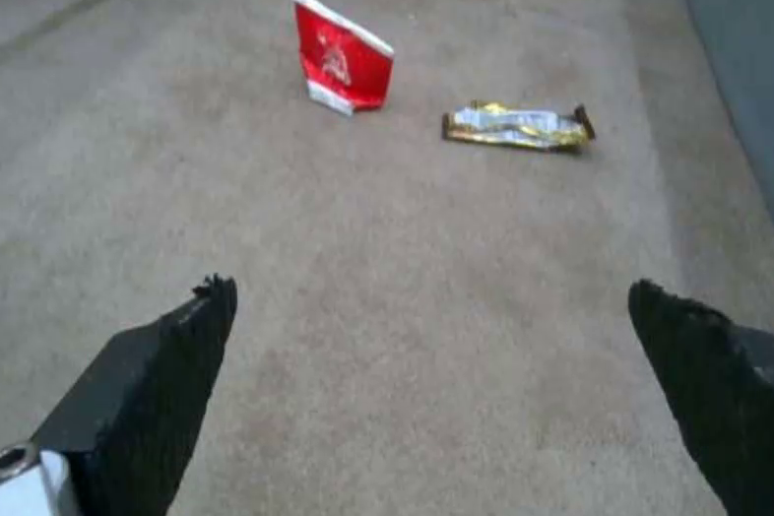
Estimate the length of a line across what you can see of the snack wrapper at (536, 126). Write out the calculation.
Physical size ~ 20.3 cm
Endpoints: (443, 122), (592, 129)
Size in pixels = sqrt((592 - 443)**2 + (129 - 122)**2) = 149 px
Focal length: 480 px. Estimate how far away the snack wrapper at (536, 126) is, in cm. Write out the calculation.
Depth = focal length * physical size / size in pixels = 480 * 20.3 / 149 = 65.4 cm
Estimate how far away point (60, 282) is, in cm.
45.4
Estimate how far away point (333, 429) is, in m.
0.381
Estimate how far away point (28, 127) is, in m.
0.603
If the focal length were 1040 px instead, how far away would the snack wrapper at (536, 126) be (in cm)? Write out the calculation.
Depth = focal length * physical size / size in pixels = 1040 * 20.3 / 149 = 141.7 cm
